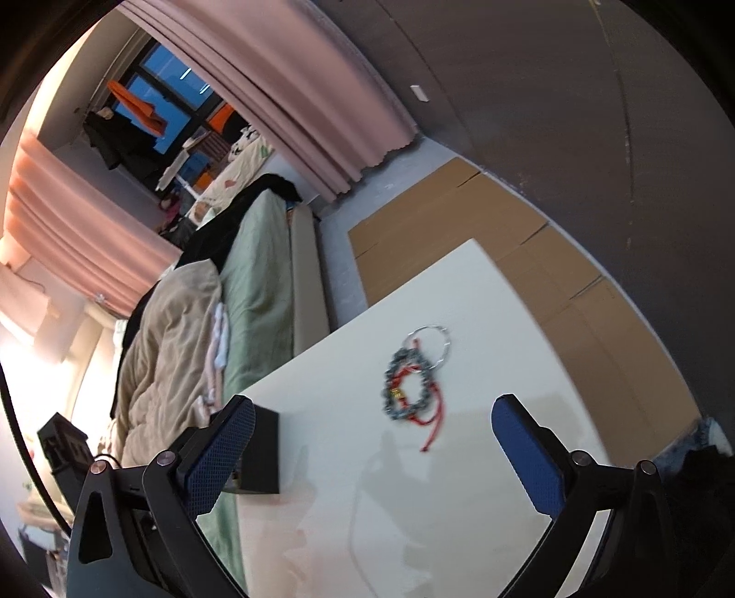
The real-world distance between the spot at (495, 158) and the spot at (375, 175) is approximately 88.0 cm.
The real-world distance between the spot at (387, 541) and the spot at (338, 97) is approximately 167.3 cm.
The real-world distance between the spot at (306, 160) and the spot at (321, 365) is approximately 139.5 cm.
By my estimate, the spot at (495, 158) is 81.7 cm from the camera.
The camera's distance to the spot at (321, 365) comes out to 35.6 cm.
Weighing the spot at (387, 541) against the spot at (338, 97) for camera distance, the nearer is the spot at (387, 541).
Along the camera's viewing axis, the spot at (328, 285) is 126.7 cm out.
The camera depth at the spot at (375, 175) is 154.2 cm.
